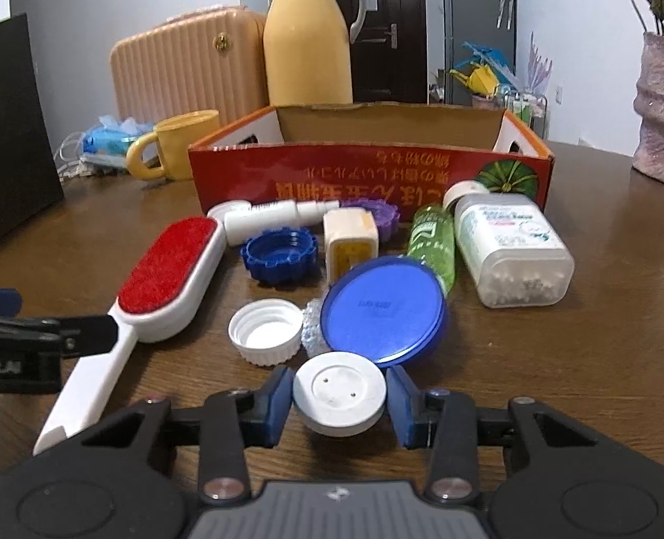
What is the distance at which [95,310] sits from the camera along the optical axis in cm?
25.3

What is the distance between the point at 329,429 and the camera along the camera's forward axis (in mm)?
119

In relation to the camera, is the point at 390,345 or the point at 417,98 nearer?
the point at 390,345

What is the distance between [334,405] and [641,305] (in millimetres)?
241

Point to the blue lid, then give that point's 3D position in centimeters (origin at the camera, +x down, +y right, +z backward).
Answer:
(383, 310), at (2.1, 2.6, -19.4)

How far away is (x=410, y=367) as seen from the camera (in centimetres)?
19.5

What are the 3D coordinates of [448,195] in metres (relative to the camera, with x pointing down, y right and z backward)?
(-0.060, 0.093, -0.297)

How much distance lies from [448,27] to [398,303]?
3037 mm

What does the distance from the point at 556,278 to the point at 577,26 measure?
1666 millimetres

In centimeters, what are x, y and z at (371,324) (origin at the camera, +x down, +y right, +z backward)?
(2.7, 1.9, -19.2)

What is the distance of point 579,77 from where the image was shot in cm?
123.0

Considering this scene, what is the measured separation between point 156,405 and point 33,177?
585mm

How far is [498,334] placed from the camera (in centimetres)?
20.9

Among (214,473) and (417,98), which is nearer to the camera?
(214,473)

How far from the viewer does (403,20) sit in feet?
12.269

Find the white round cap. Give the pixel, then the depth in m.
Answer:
(339,393), 0.130 m

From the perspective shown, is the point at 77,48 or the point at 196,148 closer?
the point at 196,148

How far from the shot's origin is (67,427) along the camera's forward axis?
14.3 centimetres

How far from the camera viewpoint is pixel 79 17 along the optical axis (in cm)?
246.4
